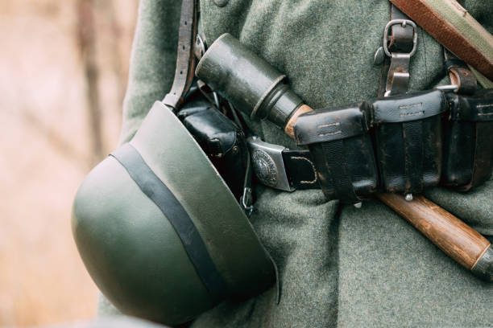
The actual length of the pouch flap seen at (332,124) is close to 6.5 cm.
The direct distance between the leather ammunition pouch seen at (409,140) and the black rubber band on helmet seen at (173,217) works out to 22.0 cm.
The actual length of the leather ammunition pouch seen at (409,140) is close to 8.6 cm.
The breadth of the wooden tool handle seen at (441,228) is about 3.0 cm.
